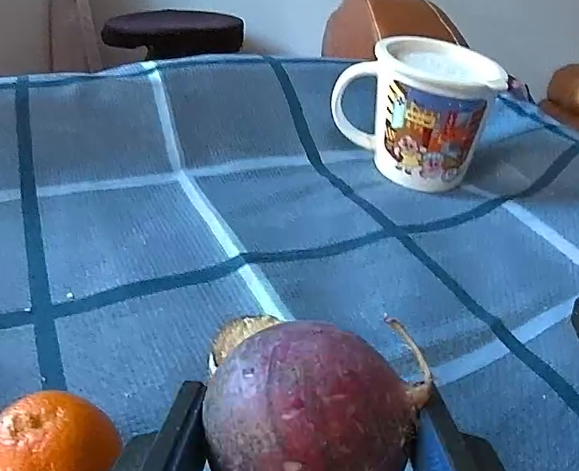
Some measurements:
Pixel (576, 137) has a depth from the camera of 36.1 centimeters.
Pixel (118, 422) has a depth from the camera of 16.5 centimeters.
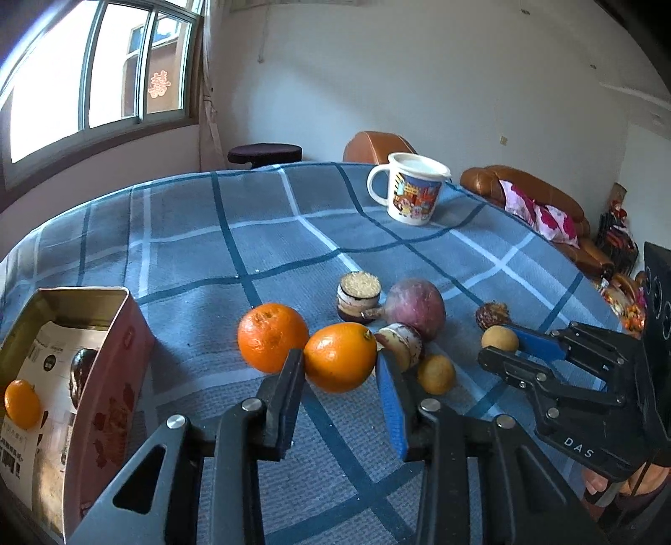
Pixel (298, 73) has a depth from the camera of 172.1 centimeters.
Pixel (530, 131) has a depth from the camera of 186.2 centimeters.
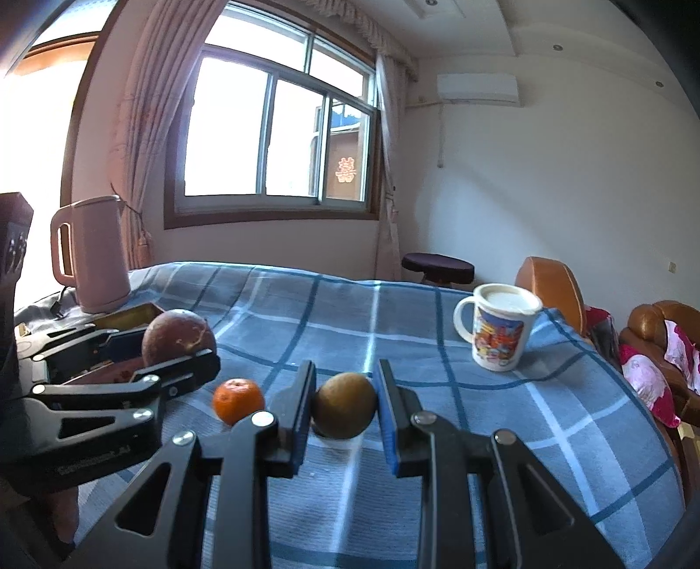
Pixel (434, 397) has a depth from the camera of 26.3 centimeters.
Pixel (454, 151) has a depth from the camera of 208.7 centimeters.
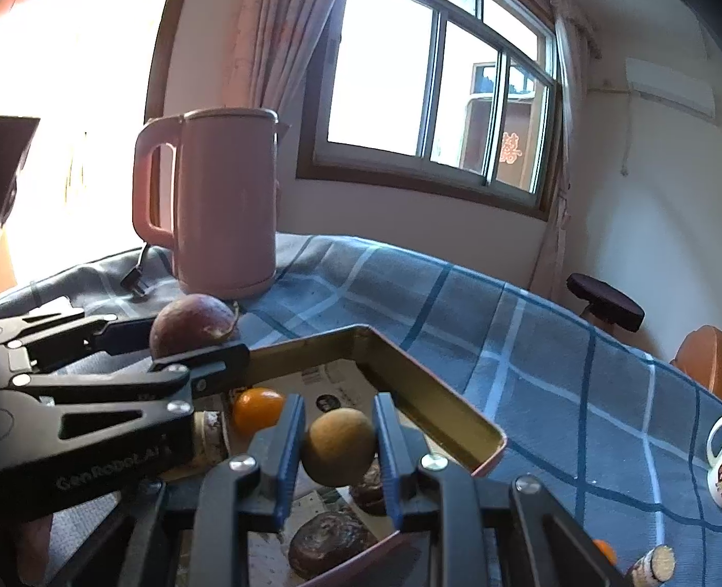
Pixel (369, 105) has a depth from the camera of 119.2 centimeters.
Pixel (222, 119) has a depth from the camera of 27.9 centimeters.
